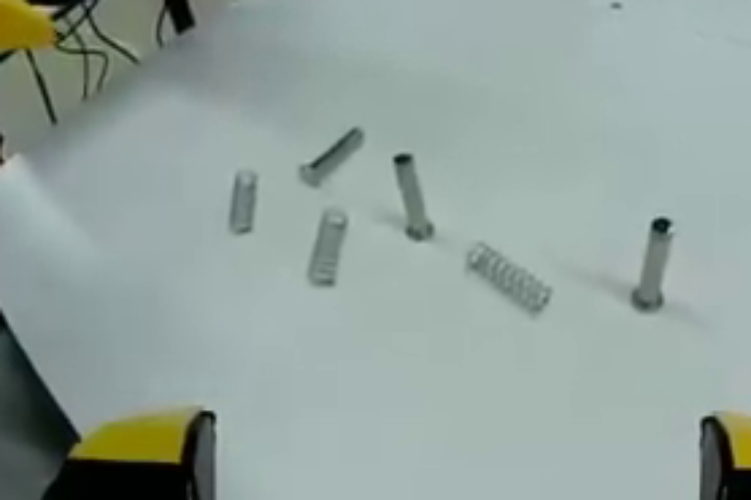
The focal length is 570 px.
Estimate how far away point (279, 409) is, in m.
0.27
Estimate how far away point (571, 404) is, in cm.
25.0
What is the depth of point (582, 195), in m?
0.36
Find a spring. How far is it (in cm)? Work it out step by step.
Position in the image: (487, 263)
Edges: (471, 253), (546, 303)
Span in the image = √((546 - 471)² + (303 - 253)²) = 90 px
Physical span ≈ 4.9 cm
Distance = focal length · physical span / span in the image = 570 · 4.9 / 90 = 31.0 cm
